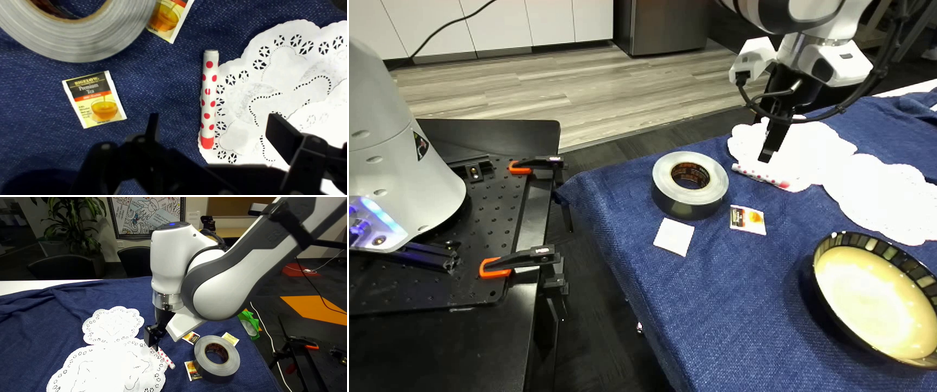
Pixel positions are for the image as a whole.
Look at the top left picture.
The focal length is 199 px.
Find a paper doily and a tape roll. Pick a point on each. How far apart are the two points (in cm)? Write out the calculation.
Paper doily: at (244, 90), depth ≈ 24.2 cm
Tape roll: at (81, 43), depth ≈ 16.2 cm
Offset in the image plane ≈ 16.4 cm
Depth offset = 24.2 - 16.2 = 8.0 cm
Distance = sqrt(offset in the image plane^2 + depth offset^2) = sqrt(16.4^2 + 8.0^2) = 18.2 cm
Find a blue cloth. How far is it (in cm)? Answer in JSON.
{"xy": [162, 81], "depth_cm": 22.9}
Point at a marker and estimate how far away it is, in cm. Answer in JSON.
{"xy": [208, 89], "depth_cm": 22.3}
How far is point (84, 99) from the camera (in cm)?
23.0
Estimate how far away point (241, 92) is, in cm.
24.2
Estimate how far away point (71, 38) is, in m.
0.16
